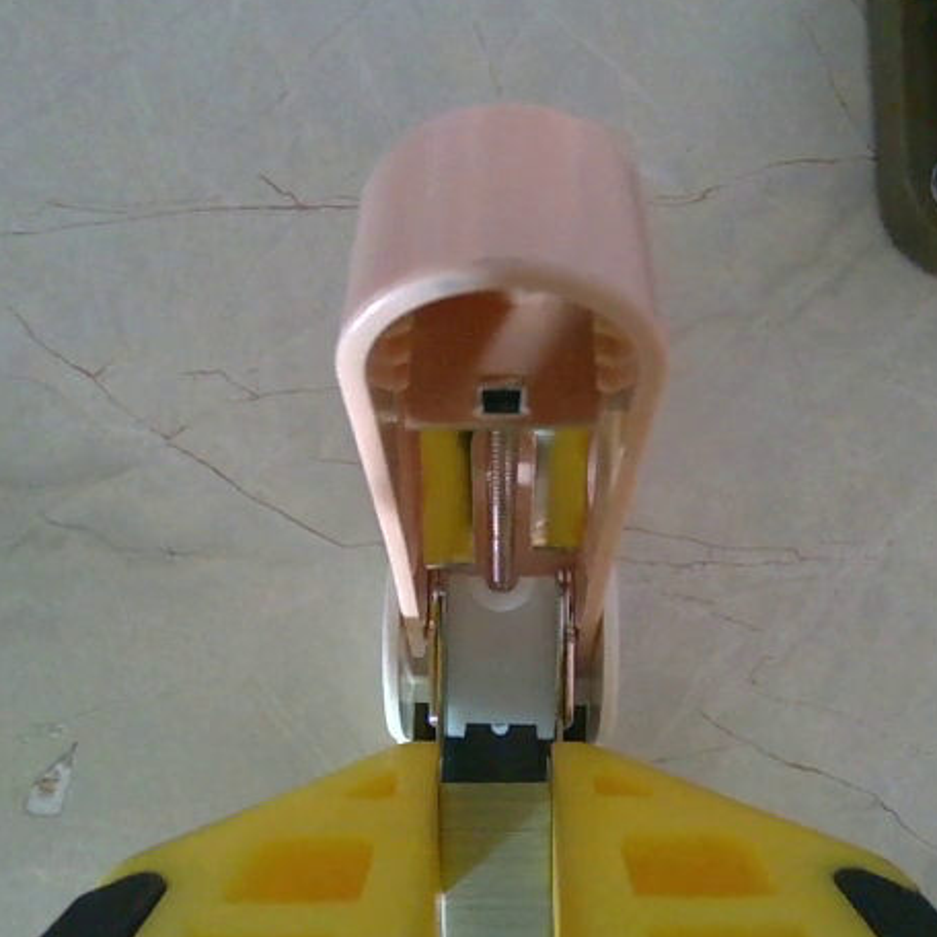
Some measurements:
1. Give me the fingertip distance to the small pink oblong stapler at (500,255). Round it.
0.06 m
